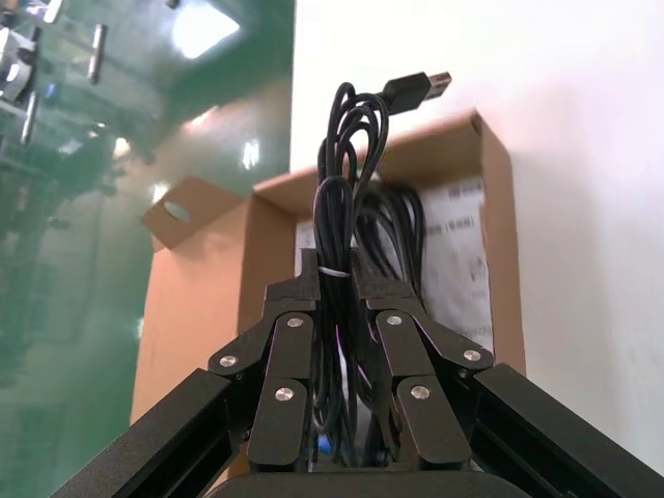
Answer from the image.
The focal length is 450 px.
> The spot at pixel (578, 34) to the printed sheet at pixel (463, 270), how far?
16.2 cm
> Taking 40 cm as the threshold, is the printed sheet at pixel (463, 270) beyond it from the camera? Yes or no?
no
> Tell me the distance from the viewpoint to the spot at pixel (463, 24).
34.8 cm
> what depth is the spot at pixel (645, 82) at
25.9 cm
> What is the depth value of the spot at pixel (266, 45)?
184.4 cm
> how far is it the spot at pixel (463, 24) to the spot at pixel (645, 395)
27.5 cm
